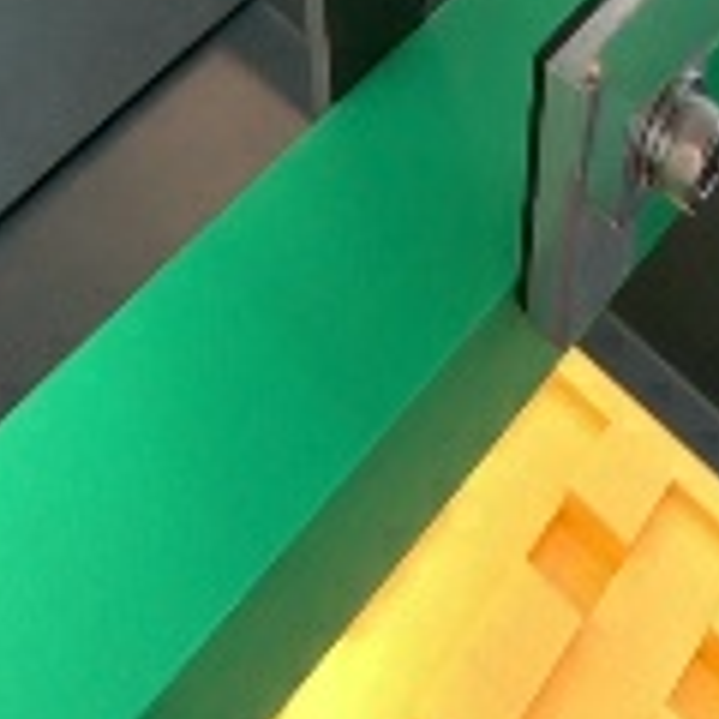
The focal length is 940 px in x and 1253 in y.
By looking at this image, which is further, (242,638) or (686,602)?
(686,602)

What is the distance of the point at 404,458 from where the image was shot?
0.143 metres

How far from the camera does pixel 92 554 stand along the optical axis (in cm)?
12.7

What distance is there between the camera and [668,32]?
11.6 centimetres

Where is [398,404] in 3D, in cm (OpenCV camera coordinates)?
(0.6, 0.5, 13.5)

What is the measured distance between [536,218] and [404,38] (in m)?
0.049

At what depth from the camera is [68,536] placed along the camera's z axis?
5.02 inches

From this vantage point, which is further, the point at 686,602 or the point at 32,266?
the point at 32,266

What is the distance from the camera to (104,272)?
0.525 m

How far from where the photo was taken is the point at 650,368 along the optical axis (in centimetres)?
48.7

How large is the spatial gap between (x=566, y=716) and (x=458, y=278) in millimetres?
262

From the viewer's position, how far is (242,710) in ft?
0.464

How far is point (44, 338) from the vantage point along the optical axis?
0.507 meters

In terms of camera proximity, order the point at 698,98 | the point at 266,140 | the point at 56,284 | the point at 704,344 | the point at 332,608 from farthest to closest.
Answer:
the point at 266,140 → the point at 56,284 → the point at 704,344 → the point at 332,608 → the point at 698,98

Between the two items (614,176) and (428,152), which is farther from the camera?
(428,152)

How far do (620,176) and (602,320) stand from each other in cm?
39.3

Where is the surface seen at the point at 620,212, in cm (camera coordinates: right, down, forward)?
(3.5, -1.5, 12.4)

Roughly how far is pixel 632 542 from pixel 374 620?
4.38 inches

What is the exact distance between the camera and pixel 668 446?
40.6cm

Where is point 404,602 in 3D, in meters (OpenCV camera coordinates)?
(0.019, 0.076, 0.390)

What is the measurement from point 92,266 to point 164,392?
0.411 metres

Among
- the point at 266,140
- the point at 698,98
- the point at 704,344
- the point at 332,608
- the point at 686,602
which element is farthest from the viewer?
the point at 266,140

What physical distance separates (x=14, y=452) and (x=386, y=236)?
60 millimetres
